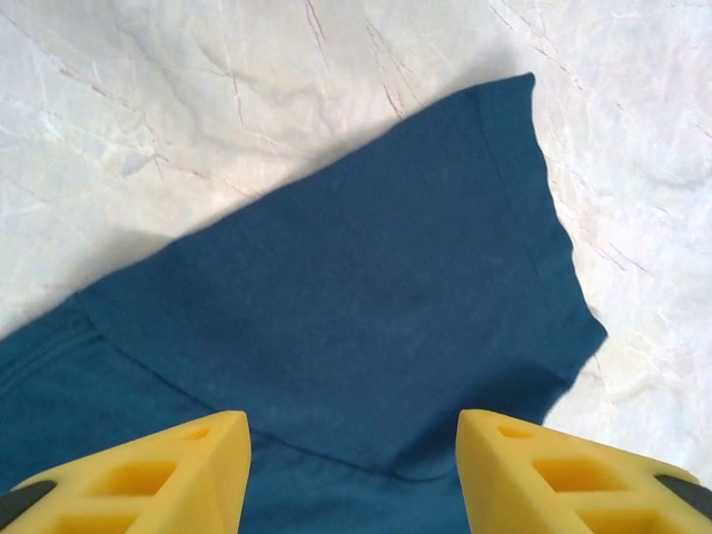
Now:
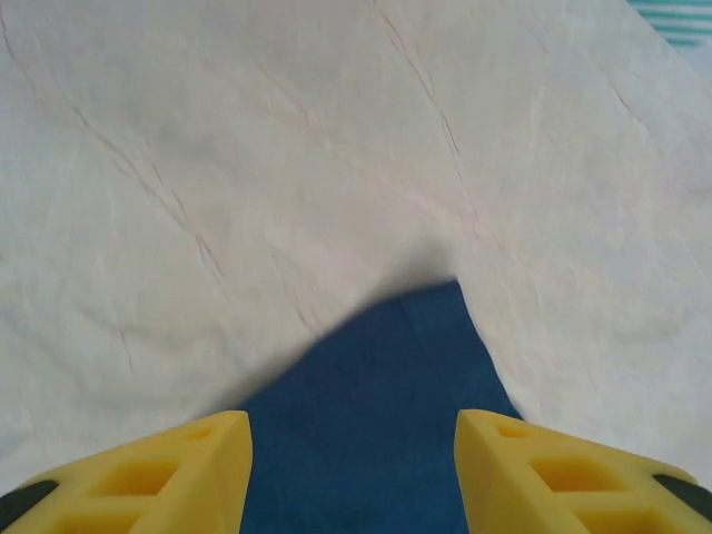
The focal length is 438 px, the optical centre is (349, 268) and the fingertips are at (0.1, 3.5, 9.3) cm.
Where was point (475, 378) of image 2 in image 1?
[530, 186]
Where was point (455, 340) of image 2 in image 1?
[517, 144]
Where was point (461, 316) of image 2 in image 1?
[524, 122]
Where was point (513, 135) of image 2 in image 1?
out of view
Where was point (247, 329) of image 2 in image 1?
[341, 96]
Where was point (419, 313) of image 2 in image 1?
[491, 106]
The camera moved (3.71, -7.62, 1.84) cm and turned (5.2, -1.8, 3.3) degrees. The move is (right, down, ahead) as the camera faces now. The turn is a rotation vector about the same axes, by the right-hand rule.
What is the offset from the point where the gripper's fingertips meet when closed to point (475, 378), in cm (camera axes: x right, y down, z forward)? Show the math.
Match in image 1: (530, 186)
Lens distortion: small
Without the rotation = (530, 186) rotated by (-5.2, 1.8, -3.3) degrees = (540, 215)
Disparity in y = 215 - 378 = -163 px
Pixels from centre = 215 - 268 = -53 px
Depth = (focal length × move down - pixels from centre × move ahead) / disparity = (438 × (-7.62) - (-53) × 1.84) / (-163) = (-3337.56 - (-97.52)) / (-163) = -3240.04 / (-163) = 19.9 cm
Right of the camera = (x - centre x) × depth / focal length = (475 - 349) × 19.9 / 438 = 5.7 cm
Down from the camera = (y - centre y) × depth / focal length = (378 - 268) × 19.9 / 438 = 5.0 cm
Offset = (right, down, depth) - fingertips = (5.7, 5.0, 19.9) - (0.1, 3.5, 9.3) = (5.6, 1.5, 10.6) cm
Between the fingers? no
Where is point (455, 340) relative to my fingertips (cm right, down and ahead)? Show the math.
Match in image 1: (517, 144)
Lens distortion: small
Without the rotation = (517, 144) rotated by (-5.2, 1.8, -3.3) degrees = (523, 175)
Disparity in y = 175 - 340 = -165 px
Pixels from centre = 175 - 268 = -93 px
Depth = (focal length × move down - pixels from centre × move ahead) / disparity = (438 × (-7.62) - (-93) × 1.84) / (-165) = (-3337.56 - (-171.12)) / (-165) = -3166.44 / (-165) = 19.2 cm
Right of the camera = (x - centre x) × depth / focal length = (455 - 349) × 19.2 / 438 = 4.6 cm
Down from the camera = (y - centre y) × depth / focal length = (340 - 268) × 19.2 / 438 = 3.2 cm
Offset = (right, down, depth) - fingertips = (4.6, 3.2, 19.2) - (0.1, 3.5, 9.3) = (4.5, -0.3, 9.9) cm
Between the fingers? no
